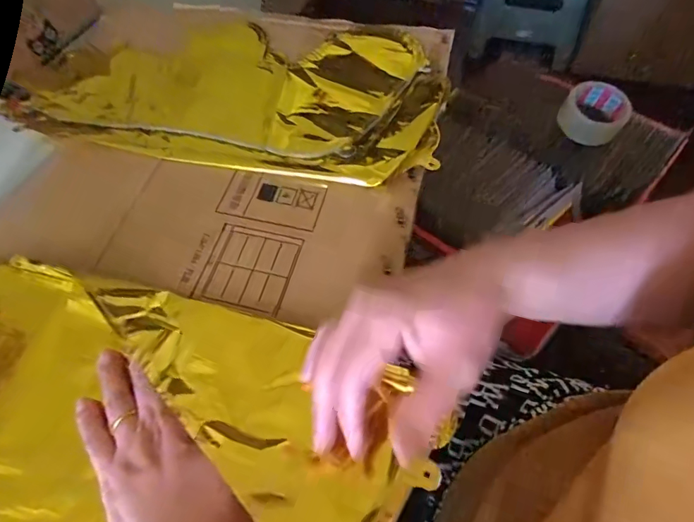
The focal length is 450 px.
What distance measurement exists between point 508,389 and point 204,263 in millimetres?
342

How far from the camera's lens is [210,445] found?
267 millimetres

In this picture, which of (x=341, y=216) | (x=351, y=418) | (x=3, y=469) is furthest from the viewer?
(x=341, y=216)

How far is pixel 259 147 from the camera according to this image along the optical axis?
0.43 meters

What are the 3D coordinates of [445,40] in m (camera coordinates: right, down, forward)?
(0.114, -0.255, 0.519)

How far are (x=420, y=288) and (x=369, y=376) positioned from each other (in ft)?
0.18

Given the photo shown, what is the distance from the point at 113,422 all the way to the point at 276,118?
0.30 meters

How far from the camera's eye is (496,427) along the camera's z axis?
0.47 metres

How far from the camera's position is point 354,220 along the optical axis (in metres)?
0.39

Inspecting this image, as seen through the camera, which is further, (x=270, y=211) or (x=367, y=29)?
(x=367, y=29)

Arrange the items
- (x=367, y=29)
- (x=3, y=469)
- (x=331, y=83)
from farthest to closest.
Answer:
1. (x=367, y=29)
2. (x=331, y=83)
3. (x=3, y=469)

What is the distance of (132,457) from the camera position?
27.3cm

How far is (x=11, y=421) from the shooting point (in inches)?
12.23

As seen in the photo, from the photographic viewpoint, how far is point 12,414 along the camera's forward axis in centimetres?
31.4

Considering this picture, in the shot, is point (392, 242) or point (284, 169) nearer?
point (392, 242)

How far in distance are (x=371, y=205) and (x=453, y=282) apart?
0.17m

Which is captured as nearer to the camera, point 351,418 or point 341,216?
point 351,418

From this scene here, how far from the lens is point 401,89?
1.540 ft

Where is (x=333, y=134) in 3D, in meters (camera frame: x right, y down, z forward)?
(-0.013, -0.123, 0.437)

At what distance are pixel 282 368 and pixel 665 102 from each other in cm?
200.1

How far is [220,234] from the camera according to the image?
1.270 ft

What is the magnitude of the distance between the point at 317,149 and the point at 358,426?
275 millimetres

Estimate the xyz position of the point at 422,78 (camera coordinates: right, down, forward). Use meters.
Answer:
(0.082, -0.197, 0.485)
